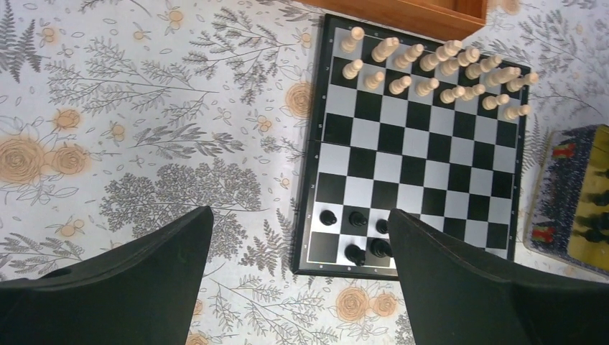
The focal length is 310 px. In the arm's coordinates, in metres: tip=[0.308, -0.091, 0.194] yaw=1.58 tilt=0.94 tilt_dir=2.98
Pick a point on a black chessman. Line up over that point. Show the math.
Black chessman: at (354, 253)
Spot straight below the gripper: (263, 201)
Offset right in the picture ≈ 0.093 m
Offset up in the picture ≈ -0.054 m
Picture right, in the arm's axes = (cos(yaw), sin(yaw)) = (cos(1.58), sin(1.58)) = (-0.009, 1.000)
Picture up, in the arm's axes = (-sin(yaw), cos(yaw)) = (-1.000, -0.009)
Move = offset right × picture right + offset up × picture up = 0.093 × (-0.009, 1.000) + (-0.054) × (-1.000, -0.009) = (0.053, 0.093) m
Target = tip + move = (0.308, -0.091) + (0.053, 0.093) = (0.361, 0.002) m
Length of the move = √(0.053² + 0.093²) = 0.107 m
Lined up already (within 0.02 m)? 0.107 ≥ 0.02, so no
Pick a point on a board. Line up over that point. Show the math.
Board: at (413, 154)
Spot straight below the gripper: (263, 201)
Offset right in the picture ≈ 0.168 m
Offset up in the picture ≈ 0.053 m
Picture right, in the arm's axes = (cos(yaw), sin(yaw)) = (cos(1.58), sin(1.58)) = (-0.009, 1.000)
Picture up, in the arm's axes = (-sin(yaw), cos(yaw)) = (-1.000, -0.009)
Move = offset right × picture right + offset up × picture up = 0.168 × (-0.009, 1.000) + 0.053 × (-1.000, -0.009) = (-0.055, 0.168) m
Target = tip + move = (0.308, -0.091) + (-0.055, 0.168) = (0.253, 0.077) m
Length of the move = √((-0.055)² + 0.168²) = 0.177 m
Lined up already (within 0.02 m)? 0.177 ≥ 0.02, so no
